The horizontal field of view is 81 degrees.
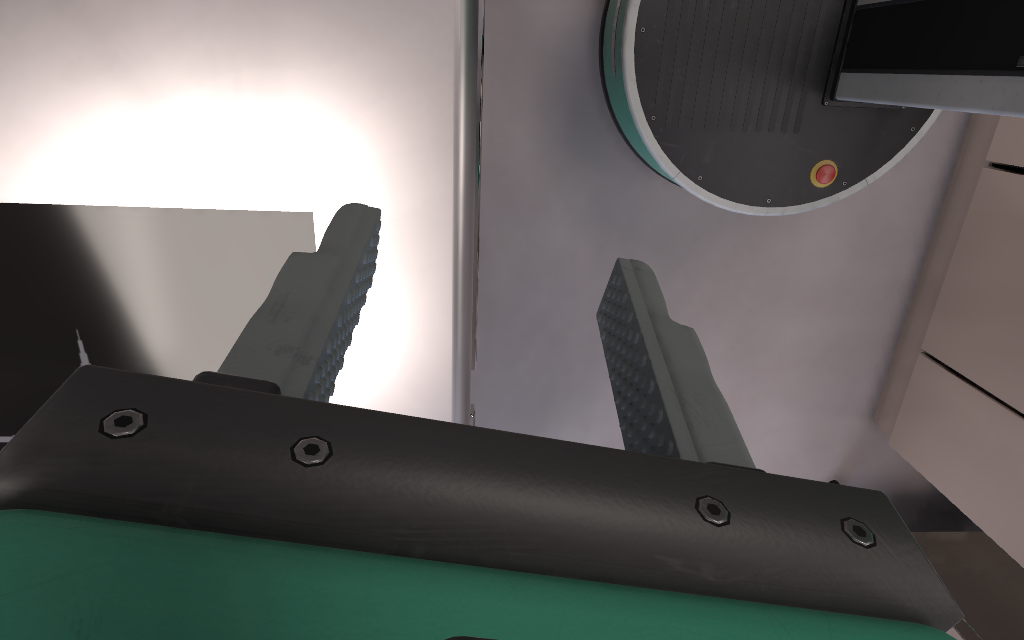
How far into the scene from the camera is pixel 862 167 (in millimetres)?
1040

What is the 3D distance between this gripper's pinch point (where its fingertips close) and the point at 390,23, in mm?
274

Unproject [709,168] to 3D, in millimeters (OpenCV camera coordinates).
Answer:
(338, -259, 1026)

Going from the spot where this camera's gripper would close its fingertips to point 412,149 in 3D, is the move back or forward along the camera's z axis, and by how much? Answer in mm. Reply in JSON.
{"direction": "forward", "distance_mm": 235}

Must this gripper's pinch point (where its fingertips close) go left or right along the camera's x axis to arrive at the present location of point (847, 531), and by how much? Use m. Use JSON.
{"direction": "right", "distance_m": 0.049}

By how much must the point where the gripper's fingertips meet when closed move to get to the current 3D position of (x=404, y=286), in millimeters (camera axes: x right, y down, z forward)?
(-74, -9, 272)

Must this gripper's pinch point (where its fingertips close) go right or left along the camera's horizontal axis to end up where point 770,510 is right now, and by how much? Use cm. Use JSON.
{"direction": "right", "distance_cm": 3.9}

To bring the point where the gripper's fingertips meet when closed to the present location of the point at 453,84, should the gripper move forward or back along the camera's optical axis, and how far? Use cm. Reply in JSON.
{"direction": "forward", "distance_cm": 22.1}

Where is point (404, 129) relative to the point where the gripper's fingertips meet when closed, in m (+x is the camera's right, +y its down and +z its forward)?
(-0.066, -0.110, 0.230)

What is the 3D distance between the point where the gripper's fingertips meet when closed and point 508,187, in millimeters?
1156

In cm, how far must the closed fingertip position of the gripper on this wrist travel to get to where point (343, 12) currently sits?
28.2

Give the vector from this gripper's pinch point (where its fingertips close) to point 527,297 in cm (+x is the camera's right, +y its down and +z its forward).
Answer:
(4.1, -3.7, 122.5)

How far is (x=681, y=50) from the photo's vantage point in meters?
0.95

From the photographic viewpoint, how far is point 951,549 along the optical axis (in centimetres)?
142.3

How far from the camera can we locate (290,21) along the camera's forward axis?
36.6 cm

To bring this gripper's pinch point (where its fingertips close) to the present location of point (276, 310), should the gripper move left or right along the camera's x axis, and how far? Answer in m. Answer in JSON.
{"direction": "left", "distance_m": 0.039}

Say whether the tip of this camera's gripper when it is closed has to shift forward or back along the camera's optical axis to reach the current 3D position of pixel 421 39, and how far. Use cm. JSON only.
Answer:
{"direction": "forward", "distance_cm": 21.0}

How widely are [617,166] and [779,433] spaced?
84.4cm

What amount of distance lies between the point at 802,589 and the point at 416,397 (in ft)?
1.37

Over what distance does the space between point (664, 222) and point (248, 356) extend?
1.32 m
